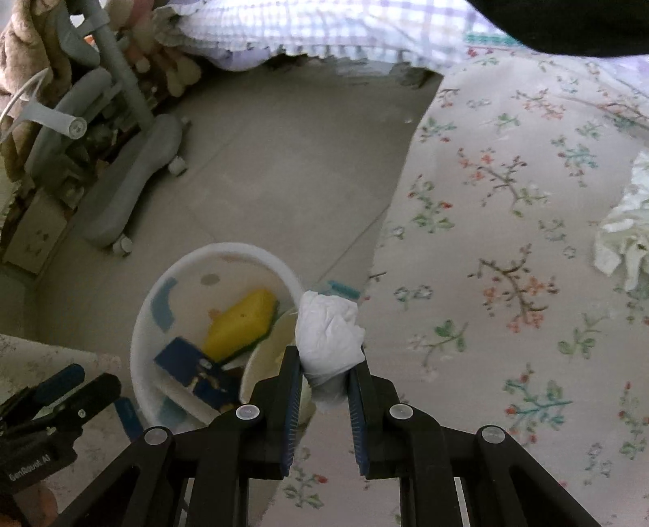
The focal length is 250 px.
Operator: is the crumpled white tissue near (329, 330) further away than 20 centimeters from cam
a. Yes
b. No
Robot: b. No
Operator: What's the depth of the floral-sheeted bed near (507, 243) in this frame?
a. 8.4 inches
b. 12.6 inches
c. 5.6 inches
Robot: c. 5.6 inches
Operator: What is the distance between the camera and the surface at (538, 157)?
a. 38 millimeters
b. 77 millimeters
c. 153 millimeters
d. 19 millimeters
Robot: c. 153 millimeters
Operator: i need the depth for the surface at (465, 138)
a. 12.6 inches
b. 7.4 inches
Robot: b. 7.4 inches
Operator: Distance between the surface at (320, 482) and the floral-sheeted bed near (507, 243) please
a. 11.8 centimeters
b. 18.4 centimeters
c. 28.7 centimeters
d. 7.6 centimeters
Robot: b. 18.4 centimeters
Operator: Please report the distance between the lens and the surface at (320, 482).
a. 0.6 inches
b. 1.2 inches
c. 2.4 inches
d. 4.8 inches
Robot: d. 4.8 inches
